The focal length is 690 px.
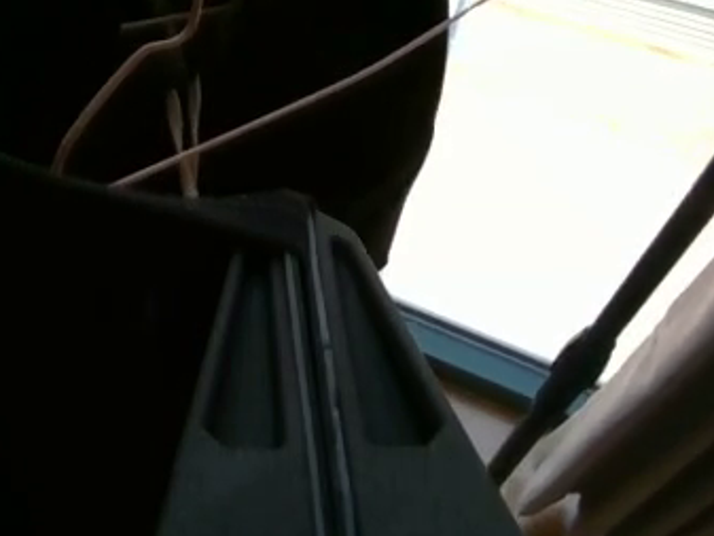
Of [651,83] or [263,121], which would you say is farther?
[651,83]

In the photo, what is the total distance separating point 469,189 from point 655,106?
1.103 feet

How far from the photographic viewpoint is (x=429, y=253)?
1.440 meters

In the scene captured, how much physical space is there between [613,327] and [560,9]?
606 millimetres

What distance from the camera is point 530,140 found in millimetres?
1168

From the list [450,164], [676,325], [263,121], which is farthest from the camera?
[450,164]

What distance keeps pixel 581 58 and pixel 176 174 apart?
0.711 meters

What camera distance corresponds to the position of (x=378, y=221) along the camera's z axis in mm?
720

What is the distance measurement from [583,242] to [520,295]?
19.3cm

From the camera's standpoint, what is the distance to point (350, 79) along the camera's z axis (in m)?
0.544

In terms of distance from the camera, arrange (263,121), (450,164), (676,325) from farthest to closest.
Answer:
(450,164), (676,325), (263,121)

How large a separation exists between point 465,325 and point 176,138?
1.112 meters

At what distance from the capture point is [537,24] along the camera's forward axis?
101.8cm

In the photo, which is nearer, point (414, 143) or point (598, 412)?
point (414, 143)

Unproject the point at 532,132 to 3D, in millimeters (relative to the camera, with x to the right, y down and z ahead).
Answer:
(272, -215, 1156)

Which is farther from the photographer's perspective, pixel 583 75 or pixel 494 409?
pixel 494 409

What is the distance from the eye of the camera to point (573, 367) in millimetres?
568

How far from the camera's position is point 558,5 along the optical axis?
38.72 inches

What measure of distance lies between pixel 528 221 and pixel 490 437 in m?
0.452

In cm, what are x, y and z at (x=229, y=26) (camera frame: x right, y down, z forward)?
(-9.6, -18.1, 50.7)

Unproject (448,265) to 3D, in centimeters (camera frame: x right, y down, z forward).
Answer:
(17.6, -0.3, 144.9)

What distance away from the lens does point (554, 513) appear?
1382 millimetres

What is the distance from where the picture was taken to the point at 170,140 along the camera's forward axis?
510mm
